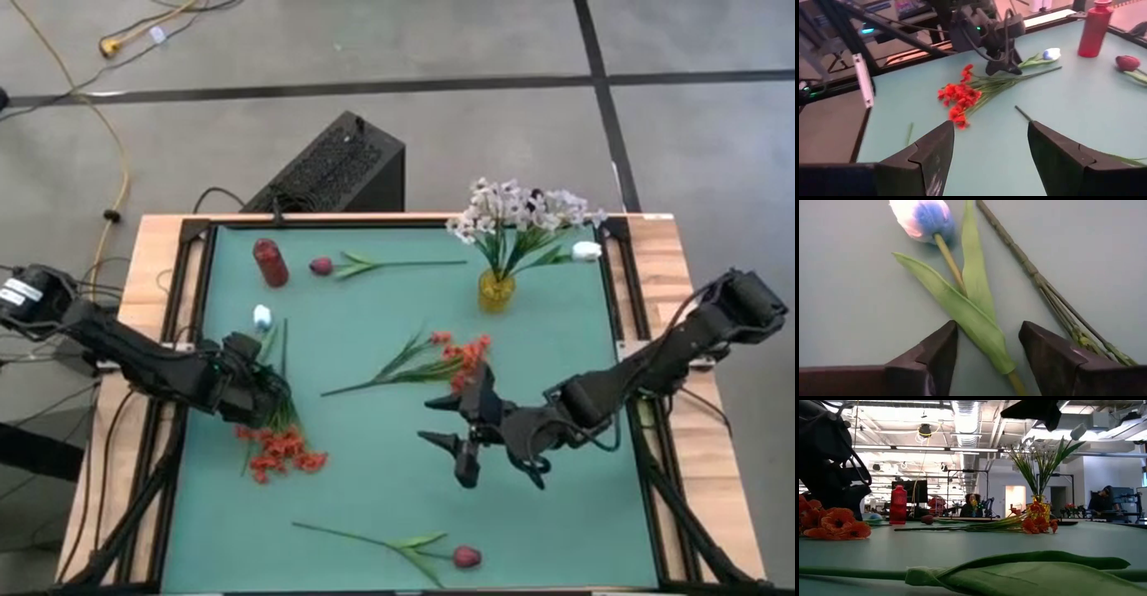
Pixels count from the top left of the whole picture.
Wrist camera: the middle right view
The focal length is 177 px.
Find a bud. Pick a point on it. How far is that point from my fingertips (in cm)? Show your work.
Where the fingertips would meet: pixel (991, 330), depth: about 11.0 cm
Bud: pixel (922, 218), depth: about 10.3 cm
Forward = object depth - fingertip depth = 10.3 - 11.0 = -0.7 cm
Right of the fingertips: about -4.1 cm
Down from the fingertips: about -6.7 cm
Total distance = sqrt(forward^2 + right^2 + down^2) = sqrt((-0.7)^2 + (-4.1)^2 + (-6.7)^2) = 7.9 cm
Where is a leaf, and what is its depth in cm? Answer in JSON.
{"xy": [962, 309], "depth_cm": 10.3}
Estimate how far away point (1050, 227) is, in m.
0.116
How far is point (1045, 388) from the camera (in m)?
0.079
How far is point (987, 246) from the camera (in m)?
0.117
